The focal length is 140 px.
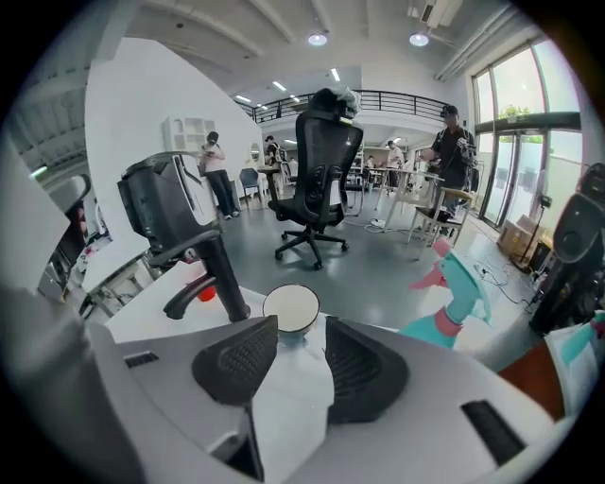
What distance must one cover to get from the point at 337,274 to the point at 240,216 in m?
2.034

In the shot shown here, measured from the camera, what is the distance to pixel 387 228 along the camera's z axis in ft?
5.707

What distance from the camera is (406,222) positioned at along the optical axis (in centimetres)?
192.6

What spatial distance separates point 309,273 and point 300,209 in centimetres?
48.9

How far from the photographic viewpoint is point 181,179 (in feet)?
3.379

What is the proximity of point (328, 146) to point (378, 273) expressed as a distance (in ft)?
3.199

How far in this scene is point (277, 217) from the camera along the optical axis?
3.450 feet

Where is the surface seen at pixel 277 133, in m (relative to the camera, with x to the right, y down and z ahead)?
(-1.060, -4.647, 4.925)

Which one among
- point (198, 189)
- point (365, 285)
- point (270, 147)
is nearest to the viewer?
point (365, 285)

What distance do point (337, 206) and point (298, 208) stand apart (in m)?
0.298

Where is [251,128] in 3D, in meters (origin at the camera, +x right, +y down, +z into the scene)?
(-1.396, -3.227, 3.099)

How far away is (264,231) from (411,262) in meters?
1.664

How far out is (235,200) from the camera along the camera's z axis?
2.484 metres

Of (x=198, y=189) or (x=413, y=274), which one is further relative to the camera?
(x=198, y=189)

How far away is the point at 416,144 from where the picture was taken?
399.6cm

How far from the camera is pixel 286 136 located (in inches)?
196.34

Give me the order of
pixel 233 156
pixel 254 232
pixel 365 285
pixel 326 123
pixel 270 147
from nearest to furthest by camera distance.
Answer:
pixel 326 123 < pixel 365 285 < pixel 254 232 < pixel 233 156 < pixel 270 147

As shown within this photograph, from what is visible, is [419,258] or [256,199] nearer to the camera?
[419,258]

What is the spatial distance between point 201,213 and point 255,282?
41.43 inches

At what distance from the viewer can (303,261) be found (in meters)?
1.215

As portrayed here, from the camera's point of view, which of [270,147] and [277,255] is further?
[270,147]

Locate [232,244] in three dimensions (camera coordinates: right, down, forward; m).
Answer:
(-0.794, -0.023, 1.494)

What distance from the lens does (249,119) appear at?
287.8cm
